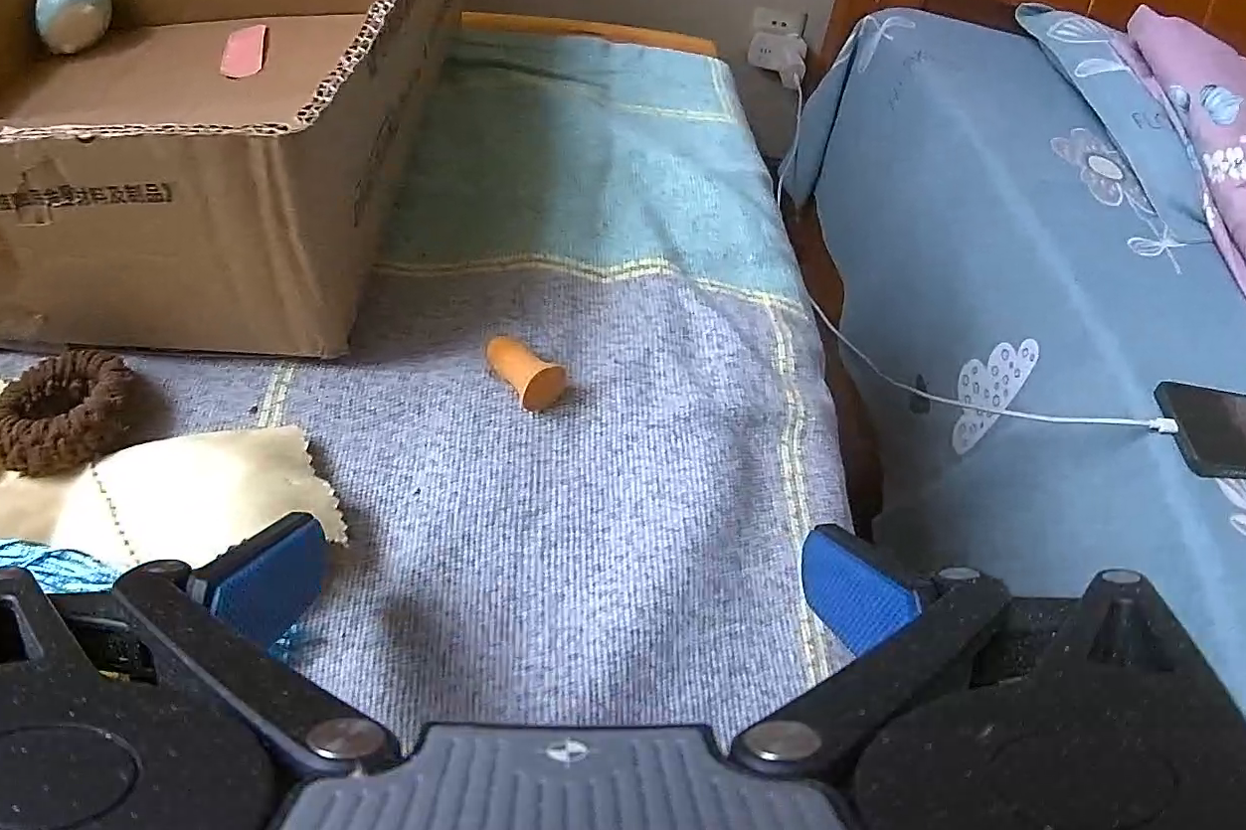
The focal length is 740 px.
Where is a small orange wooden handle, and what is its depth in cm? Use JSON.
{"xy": [539, 382], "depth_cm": 19.3}
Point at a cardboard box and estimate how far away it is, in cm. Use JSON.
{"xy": [119, 193], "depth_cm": 15.5}
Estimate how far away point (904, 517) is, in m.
0.665
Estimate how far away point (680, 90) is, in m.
0.347
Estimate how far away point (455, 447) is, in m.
0.191
